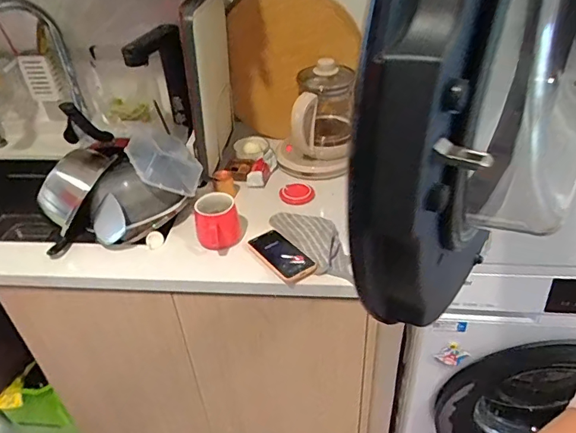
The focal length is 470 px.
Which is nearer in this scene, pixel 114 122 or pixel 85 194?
pixel 85 194

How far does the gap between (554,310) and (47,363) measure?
3.715ft

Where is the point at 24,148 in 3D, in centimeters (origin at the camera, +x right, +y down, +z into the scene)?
(-79.4, -20.3, 140.8)

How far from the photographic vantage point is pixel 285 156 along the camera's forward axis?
1.191m

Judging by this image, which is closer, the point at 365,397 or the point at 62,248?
the point at 62,248

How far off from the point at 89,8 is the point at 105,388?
968 millimetres

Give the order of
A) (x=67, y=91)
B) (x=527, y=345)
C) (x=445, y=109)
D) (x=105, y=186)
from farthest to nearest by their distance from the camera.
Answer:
(x=67, y=91), (x=105, y=186), (x=527, y=345), (x=445, y=109)

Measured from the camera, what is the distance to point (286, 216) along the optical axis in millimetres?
985

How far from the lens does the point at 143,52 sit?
110.5 centimetres

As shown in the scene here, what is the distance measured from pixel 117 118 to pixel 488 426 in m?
1.189

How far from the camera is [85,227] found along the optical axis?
0.989m

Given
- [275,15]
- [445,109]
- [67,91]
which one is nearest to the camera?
[445,109]

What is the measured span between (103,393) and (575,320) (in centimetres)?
110.5

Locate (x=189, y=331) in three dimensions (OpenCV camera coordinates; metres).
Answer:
(-0.215, 0.251, 1.019)

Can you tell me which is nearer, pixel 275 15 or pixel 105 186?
pixel 105 186

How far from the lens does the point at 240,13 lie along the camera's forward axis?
3.833 ft

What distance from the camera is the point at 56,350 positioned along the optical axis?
1113mm

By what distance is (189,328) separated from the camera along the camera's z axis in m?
1.011

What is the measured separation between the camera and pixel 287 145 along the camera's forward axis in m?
1.222

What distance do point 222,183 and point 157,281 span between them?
276mm

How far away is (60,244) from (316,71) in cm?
68.9

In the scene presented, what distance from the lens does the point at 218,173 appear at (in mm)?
1098

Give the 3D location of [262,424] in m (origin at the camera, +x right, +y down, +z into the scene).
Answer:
(-0.068, 0.562, 1.261)
